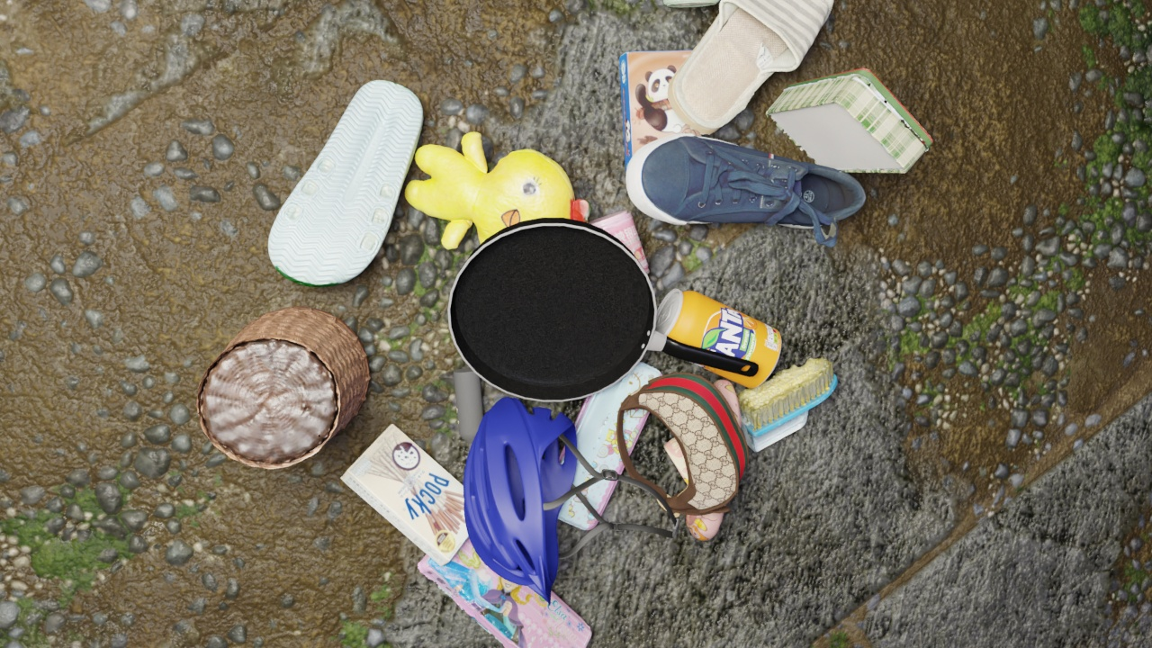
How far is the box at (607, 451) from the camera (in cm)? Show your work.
Edge pixels: (641, 362), (583, 530)
Real size ≈ 21.3 cm
Size in the image = √((641 - 583)² + (530 - 362)²) = 178 px
Focal length ≈ 830 px
Distance from the camera = focal length · real size / size in the image = 830 · 21.3 / 178 = 99.3 cm
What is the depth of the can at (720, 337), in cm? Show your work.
Edge pixels: (657, 310), (776, 365)
Real size ≈ 15.6 cm
Size in the image = √((776 - 657)² + (365 - 310)²) = 131 px
Distance from the camera = focal length · real size / size in the image = 830 · 15.6 / 131 = 98.8 cm
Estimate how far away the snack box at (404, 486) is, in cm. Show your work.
Edge pixels: (366, 449), (467, 538)
Real size ≈ 15.1 cm
Size in the image = √((467 - 366)² + (538 - 449)²) = 135 px
Distance from the camera = focal length · real size / size in the image = 830 · 15.1 / 135 = 92.8 cm
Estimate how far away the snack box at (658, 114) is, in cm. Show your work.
Edge pixels: (624, 53), (627, 163)
Real size ≈ 12.9 cm
Size in the image = √((627 - 624)² + (163 - 53)²) = 110 px
Distance from the camera = focal length · real size / size in the image = 830 · 12.9 / 110 = 97.3 cm
